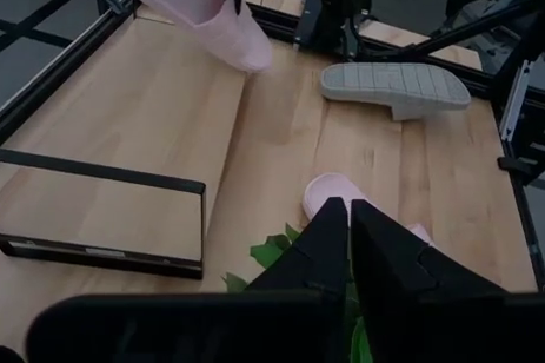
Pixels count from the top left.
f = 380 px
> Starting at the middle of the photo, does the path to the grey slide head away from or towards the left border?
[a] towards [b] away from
b
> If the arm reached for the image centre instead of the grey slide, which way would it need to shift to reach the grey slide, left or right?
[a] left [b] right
b
